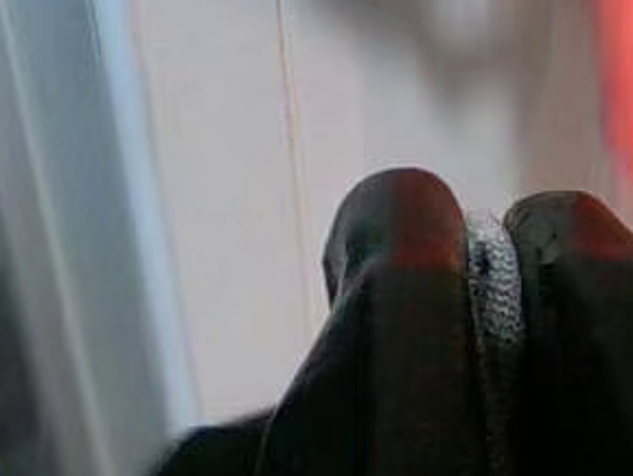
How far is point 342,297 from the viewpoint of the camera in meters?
0.076

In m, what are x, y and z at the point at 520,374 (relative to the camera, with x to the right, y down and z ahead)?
(0.017, 0.011, 0.074)

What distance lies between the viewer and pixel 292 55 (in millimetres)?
330

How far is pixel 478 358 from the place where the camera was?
0.228 ft

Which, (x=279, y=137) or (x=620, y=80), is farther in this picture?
(x=279, y=137)

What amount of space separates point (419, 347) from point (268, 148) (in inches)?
11.04

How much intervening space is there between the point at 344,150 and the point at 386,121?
0.022 m

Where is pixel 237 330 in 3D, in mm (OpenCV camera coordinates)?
(-31, 36, 366)

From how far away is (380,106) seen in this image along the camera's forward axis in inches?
14.07

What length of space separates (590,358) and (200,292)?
29.4cm

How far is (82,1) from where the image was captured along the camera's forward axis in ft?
0.972

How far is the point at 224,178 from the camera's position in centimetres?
33.8

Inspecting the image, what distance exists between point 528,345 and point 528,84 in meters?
0.334

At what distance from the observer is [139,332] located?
1.170ft

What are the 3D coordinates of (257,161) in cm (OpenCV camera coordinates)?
(-2.2, -3.0, 34.1)

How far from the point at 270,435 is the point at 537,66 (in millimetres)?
348

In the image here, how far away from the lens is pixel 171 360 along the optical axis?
35.6 centimetres

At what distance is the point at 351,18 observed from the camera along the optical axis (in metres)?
0.335

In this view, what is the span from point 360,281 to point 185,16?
9.83 inches
